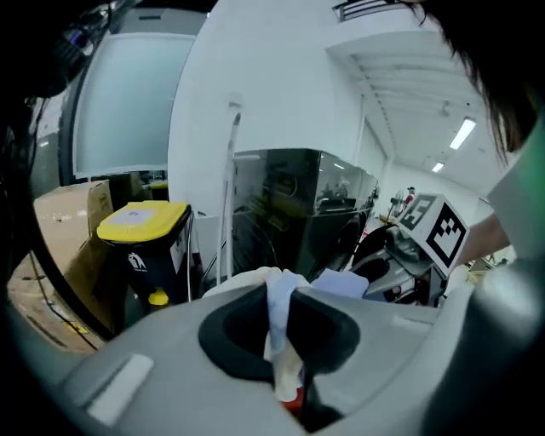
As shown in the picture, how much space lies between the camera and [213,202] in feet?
2.69

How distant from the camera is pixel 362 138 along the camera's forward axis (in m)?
2.04

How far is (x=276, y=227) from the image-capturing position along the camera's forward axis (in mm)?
357

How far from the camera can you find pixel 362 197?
38.1cm

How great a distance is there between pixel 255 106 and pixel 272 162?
0.73 m

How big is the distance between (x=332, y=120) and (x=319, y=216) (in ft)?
5.03

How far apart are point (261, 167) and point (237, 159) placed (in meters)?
0.08

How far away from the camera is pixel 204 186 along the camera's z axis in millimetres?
746

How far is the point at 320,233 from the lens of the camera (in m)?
0.31

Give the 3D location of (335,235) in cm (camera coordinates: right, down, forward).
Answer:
(19.9, 5.2, 38.7)

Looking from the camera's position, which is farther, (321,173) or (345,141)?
(345,141)

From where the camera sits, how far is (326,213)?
0.29 metres

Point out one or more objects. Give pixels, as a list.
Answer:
- white cloth (278, 308)

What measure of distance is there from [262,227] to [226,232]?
12.6cm

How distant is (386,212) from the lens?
3.81 metres

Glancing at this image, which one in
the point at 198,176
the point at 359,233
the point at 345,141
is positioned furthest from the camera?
the point at 345,141

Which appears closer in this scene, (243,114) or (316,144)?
(243,114)

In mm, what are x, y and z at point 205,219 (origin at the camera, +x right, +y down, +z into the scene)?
(-374, 0, 655)
